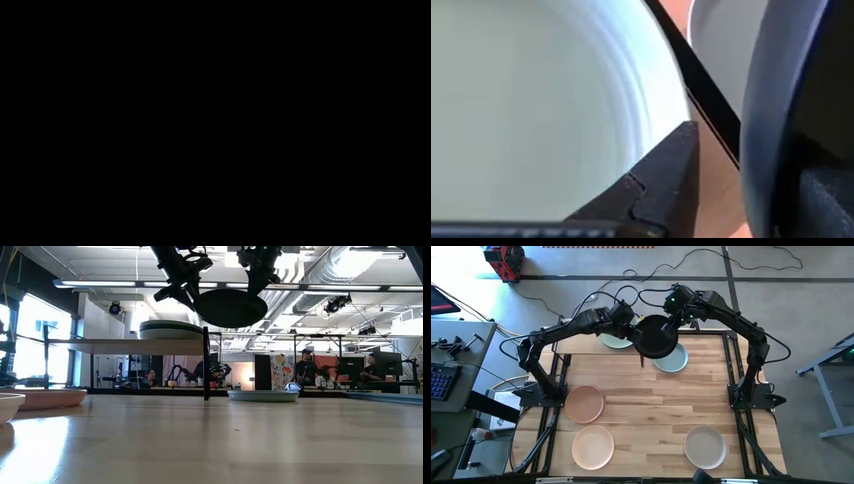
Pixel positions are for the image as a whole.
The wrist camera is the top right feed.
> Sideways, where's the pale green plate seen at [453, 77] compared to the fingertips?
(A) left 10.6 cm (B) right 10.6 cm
A
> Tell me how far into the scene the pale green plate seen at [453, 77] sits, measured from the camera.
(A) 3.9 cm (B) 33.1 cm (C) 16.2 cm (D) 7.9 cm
C
